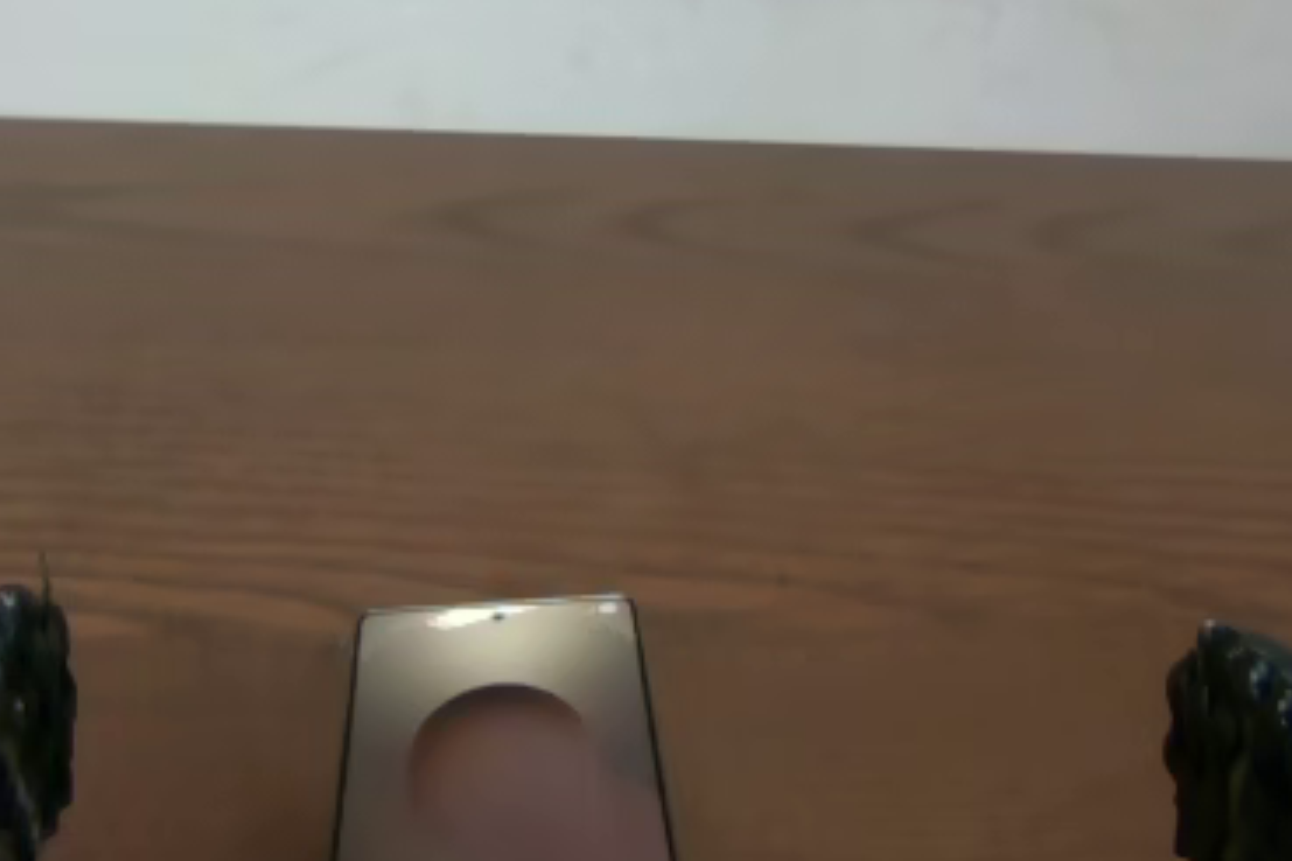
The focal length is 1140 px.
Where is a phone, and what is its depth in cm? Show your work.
Position in the image: (502, 820)
Endpoints: (344, 754), (656, 754)
Size in the image = 656 − 344 = 312 px
Physical size ≈ 7.8 cm
Depth = focal length × physical size ÷ size in the image = 1140 × 7.8 ÷ 312 = 28.5 cm
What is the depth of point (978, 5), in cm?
61.0
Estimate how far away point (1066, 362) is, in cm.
46.3
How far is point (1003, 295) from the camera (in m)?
0.51
